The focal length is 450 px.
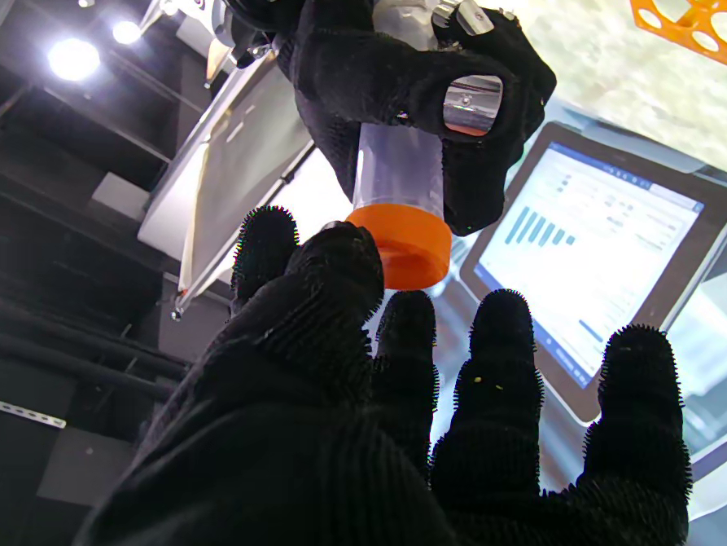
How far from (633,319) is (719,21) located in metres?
0.490

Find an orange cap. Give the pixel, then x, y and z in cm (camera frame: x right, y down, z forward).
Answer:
[405,244], at (1.3, -0.9, 13.9)

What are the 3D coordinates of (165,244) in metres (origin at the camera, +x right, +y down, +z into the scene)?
(-1.581, -0.226, 3.569)

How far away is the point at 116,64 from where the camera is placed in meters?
4.418

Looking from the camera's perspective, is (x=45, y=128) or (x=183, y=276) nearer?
(x=183, y=276)

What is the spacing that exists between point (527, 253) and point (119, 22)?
512.0cm

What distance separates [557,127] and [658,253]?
1.175 feet

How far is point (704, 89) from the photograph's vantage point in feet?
1.303

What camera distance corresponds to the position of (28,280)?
3332 mm

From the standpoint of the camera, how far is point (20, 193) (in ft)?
10.247

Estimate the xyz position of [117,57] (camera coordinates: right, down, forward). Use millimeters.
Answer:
(-2459, -2151, 4448)

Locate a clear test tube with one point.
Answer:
(398, 156)

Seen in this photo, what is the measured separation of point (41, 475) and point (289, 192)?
1.790 metres

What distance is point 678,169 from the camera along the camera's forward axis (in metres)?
0.678

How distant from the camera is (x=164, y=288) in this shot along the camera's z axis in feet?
11.578

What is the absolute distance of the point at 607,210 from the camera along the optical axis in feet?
2.402

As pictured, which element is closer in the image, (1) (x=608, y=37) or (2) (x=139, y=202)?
(1) (x=608, y=37)

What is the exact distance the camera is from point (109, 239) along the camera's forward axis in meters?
3.385

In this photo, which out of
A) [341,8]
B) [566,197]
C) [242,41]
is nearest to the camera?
[341,8]
